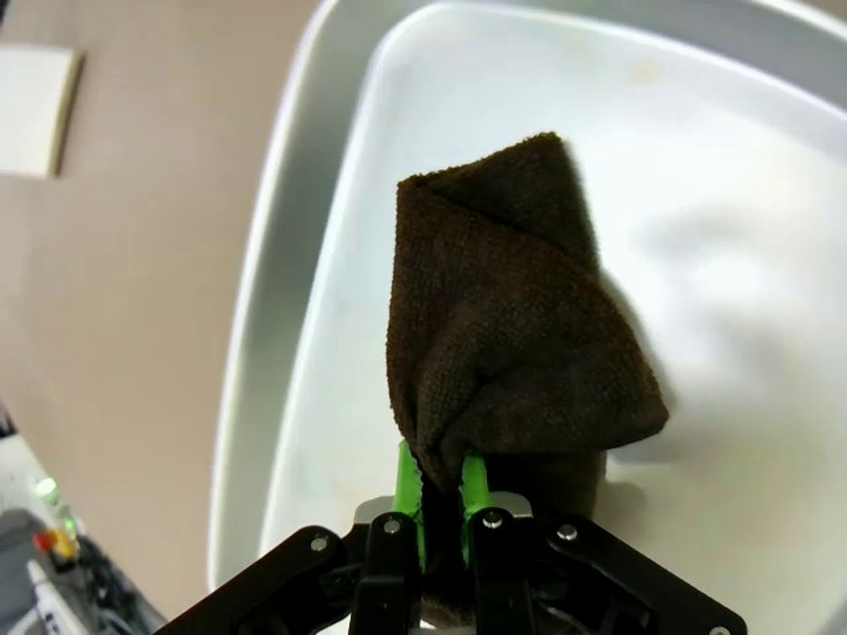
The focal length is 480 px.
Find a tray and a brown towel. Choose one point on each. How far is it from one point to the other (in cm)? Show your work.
Tray: at (698, 113), depth ≈ 12.1 cm
Brown towel: at (516, 360), depth ≈ 12.2 cm
Gap across the image ≈ 9.5 cm
Depth gap = 12.2 - 12.1 = 0.1 cm
Distance = √(gap across the image² + depth gap²) = √(9.5² + 0.1²) = 9.5 cm
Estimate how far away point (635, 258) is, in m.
0.137
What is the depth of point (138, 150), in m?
0.240
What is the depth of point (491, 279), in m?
0.124
